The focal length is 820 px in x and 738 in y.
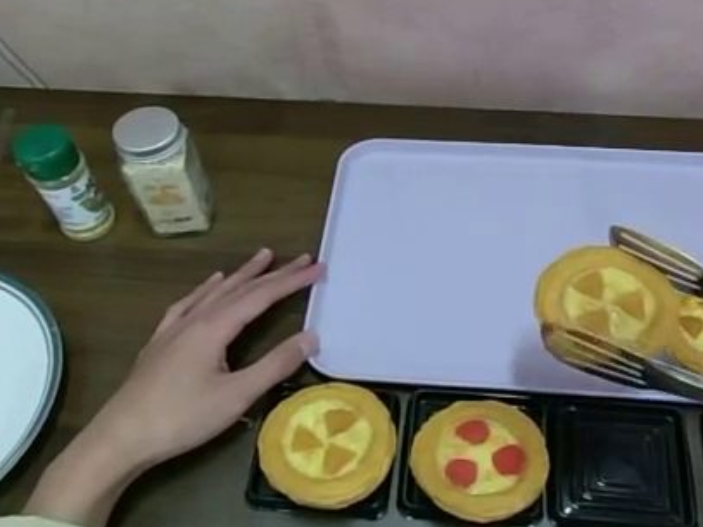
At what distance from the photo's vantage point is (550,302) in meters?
0.417

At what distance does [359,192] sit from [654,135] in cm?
25.1

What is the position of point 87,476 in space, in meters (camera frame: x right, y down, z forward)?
(-0.130, 0.116, 0.441)

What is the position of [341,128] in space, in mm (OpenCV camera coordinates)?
(-8, -123, 664)

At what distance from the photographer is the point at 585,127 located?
2.130ft

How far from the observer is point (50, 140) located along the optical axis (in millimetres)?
538

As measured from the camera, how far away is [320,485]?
0.455 meters

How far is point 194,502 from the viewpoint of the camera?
0.491m

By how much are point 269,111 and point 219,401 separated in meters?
0.302

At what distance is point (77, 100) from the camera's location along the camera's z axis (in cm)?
70.3

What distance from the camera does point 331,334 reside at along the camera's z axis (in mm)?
541

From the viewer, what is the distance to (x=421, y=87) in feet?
2.104

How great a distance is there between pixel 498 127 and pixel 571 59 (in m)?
0.095

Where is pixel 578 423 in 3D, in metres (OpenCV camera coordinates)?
(0.135, 0.104, 0.491)

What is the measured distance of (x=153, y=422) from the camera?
0.456 m
